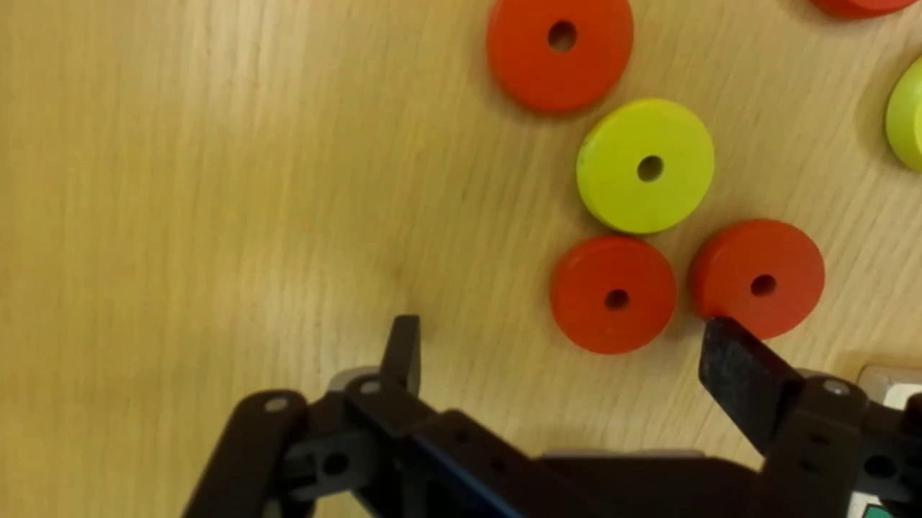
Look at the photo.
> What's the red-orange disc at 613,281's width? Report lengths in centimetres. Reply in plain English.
That'd be about 3.7 centimetres.
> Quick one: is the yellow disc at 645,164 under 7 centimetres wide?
Yes
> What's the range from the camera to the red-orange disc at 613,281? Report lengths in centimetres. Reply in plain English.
It's 15.3 centimetres away.
